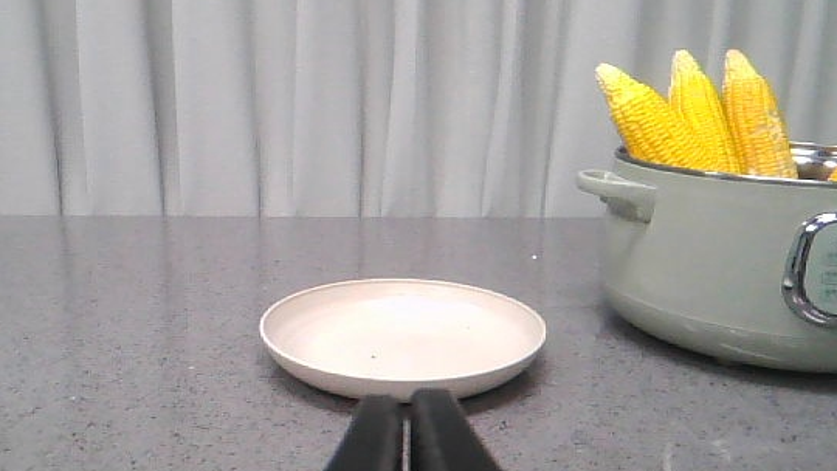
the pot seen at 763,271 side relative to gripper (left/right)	right
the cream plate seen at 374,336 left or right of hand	left
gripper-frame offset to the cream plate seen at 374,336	1.7 cm left, then 18.7 cm down, then 38.5 cm forward
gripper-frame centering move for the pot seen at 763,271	22.7 cm right, then 11.8 cm down
